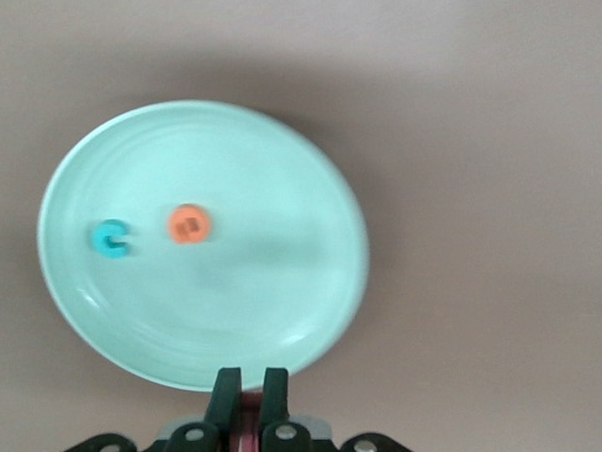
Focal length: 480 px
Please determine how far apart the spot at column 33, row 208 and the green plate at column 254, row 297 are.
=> 6.2 in.
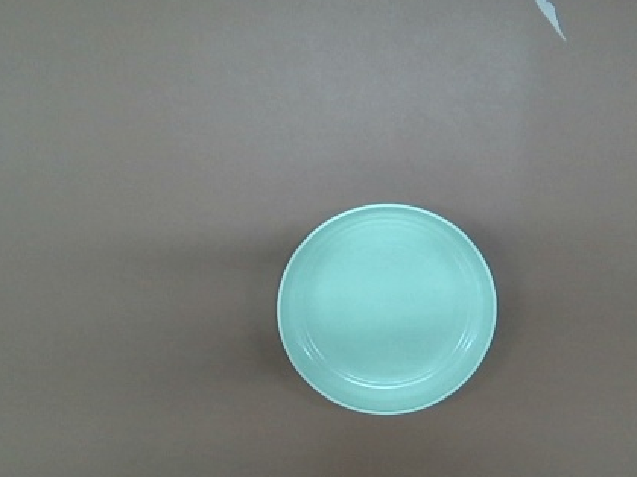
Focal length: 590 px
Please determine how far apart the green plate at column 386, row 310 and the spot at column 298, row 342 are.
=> 3.4 in.
